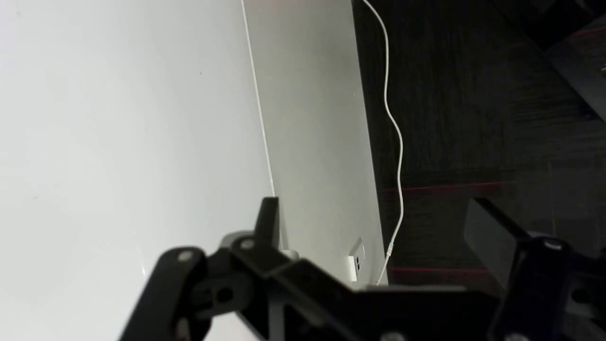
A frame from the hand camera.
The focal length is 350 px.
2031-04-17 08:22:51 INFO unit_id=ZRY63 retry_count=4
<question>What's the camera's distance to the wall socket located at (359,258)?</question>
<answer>1006 mm.</answer>
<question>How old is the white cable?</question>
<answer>Can't tell from the photo</answer>
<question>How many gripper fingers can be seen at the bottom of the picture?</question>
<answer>There are two gripper fingers.</answer>
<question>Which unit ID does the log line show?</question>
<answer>ZRY63</answer>
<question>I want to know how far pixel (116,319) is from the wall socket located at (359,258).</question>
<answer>794 mm.</answer>
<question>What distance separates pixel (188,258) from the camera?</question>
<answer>105 mm.</answer>
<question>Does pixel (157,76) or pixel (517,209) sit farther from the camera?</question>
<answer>Pixel (517,209).</answer>
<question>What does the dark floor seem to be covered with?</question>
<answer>Probably carpet</answer>
